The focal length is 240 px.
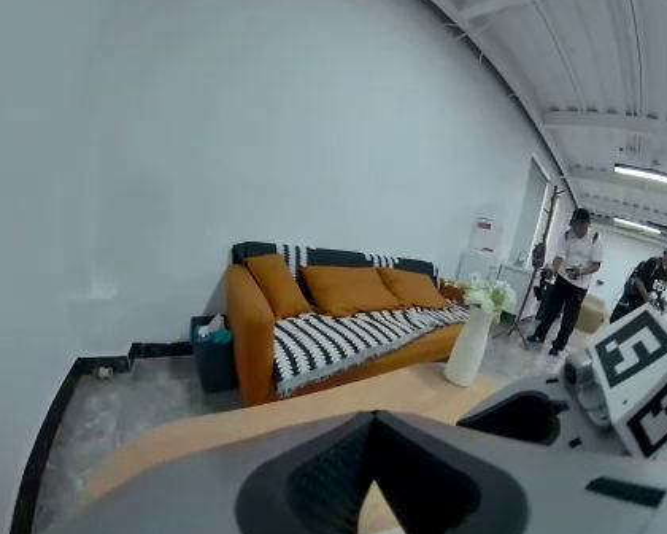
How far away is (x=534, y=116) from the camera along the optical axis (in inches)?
82.87

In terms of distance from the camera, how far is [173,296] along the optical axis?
111.5 cm

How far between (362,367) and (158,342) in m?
1.068

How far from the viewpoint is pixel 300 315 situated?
105.8cm

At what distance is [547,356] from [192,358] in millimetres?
3038

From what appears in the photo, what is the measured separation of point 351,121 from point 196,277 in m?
1.205

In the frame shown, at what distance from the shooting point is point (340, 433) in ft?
0.257

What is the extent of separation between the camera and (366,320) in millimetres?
1115

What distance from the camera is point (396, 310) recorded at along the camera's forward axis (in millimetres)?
1273

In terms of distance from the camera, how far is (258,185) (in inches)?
47.21

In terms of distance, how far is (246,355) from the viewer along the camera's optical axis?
710mm

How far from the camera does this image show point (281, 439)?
7.3 cm

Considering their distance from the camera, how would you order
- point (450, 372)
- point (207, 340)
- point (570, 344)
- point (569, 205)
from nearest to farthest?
point (450, 372) → point (207, 340) → point (570, 344) → point (569, 205)

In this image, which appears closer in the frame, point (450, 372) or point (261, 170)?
point (450, 372)

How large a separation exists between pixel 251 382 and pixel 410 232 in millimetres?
1493

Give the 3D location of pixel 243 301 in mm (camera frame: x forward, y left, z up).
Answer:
(778, 298, -108)

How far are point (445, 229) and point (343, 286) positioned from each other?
4.113ft

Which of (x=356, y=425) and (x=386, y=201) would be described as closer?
(x=356, y=425)

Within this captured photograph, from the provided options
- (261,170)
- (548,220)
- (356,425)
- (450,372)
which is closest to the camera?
(356,425)

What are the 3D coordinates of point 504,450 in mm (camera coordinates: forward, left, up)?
(52, -54, -59)

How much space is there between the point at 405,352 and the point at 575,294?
7.425 feet

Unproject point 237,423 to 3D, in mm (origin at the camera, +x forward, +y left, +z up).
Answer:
(376, 185, -278)

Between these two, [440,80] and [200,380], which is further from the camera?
[440,80]
